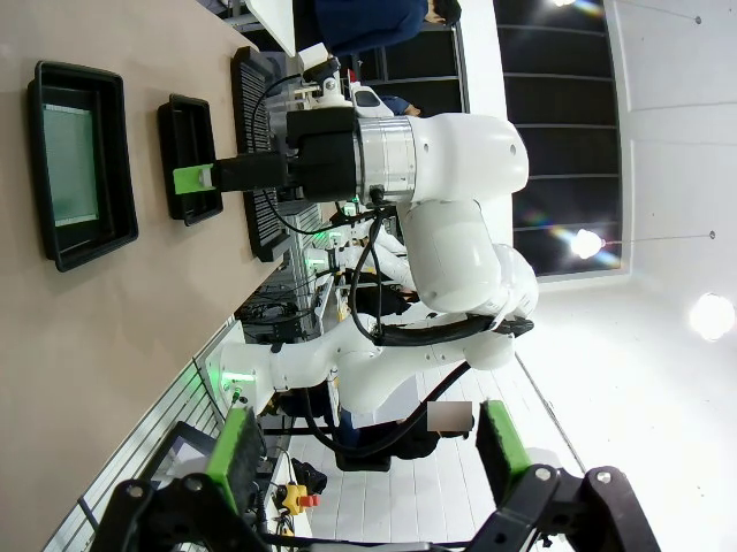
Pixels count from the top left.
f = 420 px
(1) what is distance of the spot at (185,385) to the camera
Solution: 31 in
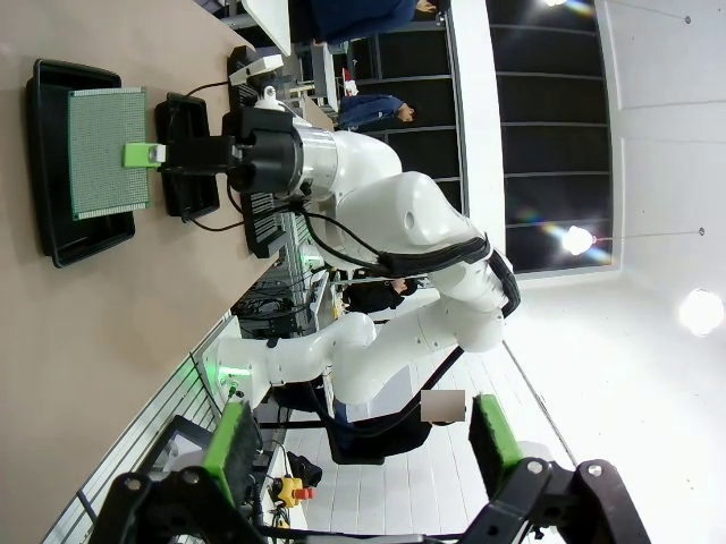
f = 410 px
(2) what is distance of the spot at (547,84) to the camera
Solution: 198 in
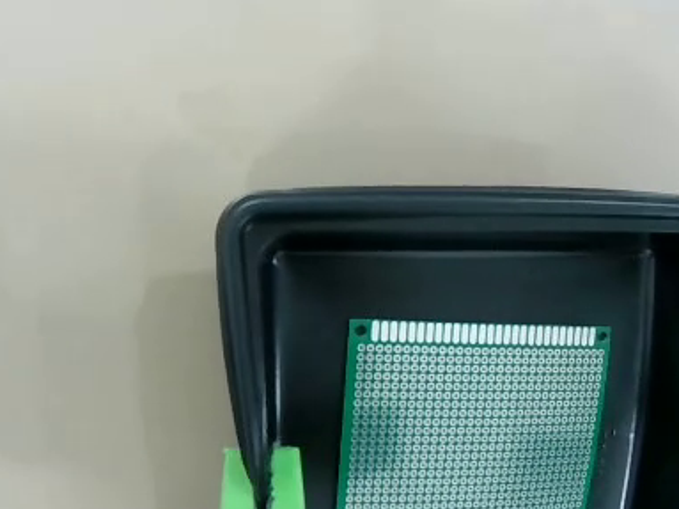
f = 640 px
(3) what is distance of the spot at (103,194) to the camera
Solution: 6 in
